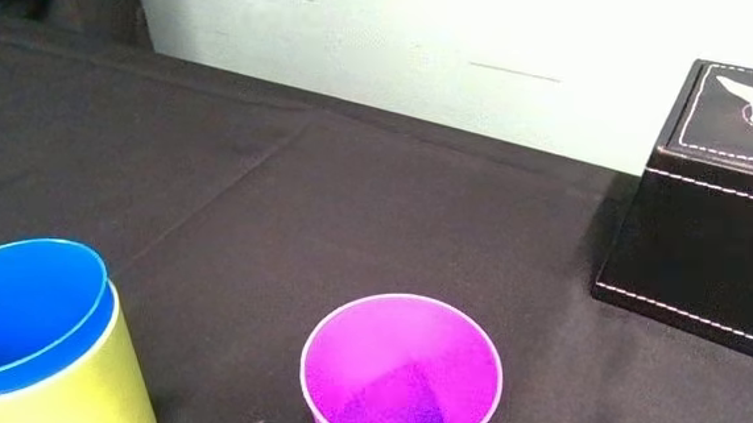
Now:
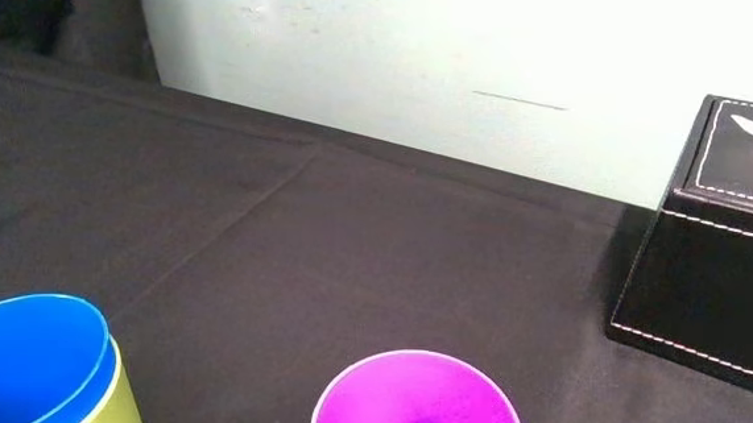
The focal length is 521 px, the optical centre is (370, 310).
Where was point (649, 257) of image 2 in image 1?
[633, 215]
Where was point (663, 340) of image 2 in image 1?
[646, 299]
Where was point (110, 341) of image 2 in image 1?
[108, 284]
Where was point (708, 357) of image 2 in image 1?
[688, 315]
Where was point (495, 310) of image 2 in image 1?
[484, 270]
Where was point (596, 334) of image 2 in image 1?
[582, 293]
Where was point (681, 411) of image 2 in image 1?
[660, 366]
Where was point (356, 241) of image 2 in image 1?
[349, 205]
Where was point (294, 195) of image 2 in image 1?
[289, 160]
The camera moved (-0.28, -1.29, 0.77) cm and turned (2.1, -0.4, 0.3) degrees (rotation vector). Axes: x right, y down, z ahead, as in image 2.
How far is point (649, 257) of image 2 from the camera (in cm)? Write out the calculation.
Same point in image 1: (633, 215)
Lens distortion: small
Without the rotation = (633, 215) rotated by (-2.1, 0.4, -0.3) degrees = (636, 233)
Parallax in y = 233 − 257 = -24 px
Pixels from centre = 233 − 310 = -77 px
Depth = (focal length × move down − pixels from centre × move ahead) ÷ parallax = (521 × (-1.29) − (-77) × 0.77) ÷ (-24) = (-672.09 − (-59.29)) ÷ (-24) = -612.8 ÷ (-24) = 25.5 cm
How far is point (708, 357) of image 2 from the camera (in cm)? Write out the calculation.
Same point in image 1: (688, 315)
Lens distortion: small
Without the rotation = (688, 315) rotated by (-2.1, 0.4, -0.3) degrees = (693, 332)
Parallax in y = 332 − 357 = -25 px
Pixels from centre = 332 − 310 = 22 px
Depth = (focal length × move down − pixels from centre × move ahead) ÷ parallax = (521 × (-1.29) − 22 × 0.77) ÷ (-25) = (-672.09 − 16.94) ÷ (-25) = -689.03 ÷ (-25) = 27.6 cm
